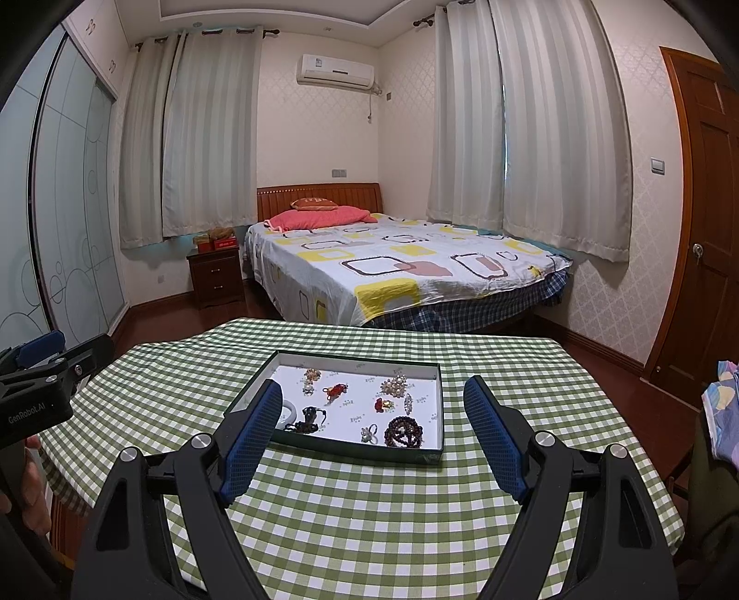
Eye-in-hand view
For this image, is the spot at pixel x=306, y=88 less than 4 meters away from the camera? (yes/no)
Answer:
yes
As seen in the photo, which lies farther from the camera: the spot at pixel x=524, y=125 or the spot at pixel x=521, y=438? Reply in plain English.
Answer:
I think the spot at pixel x=524, y=125.
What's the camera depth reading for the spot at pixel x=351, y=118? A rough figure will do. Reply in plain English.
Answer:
It's roughly 2.6 meters from the lens.
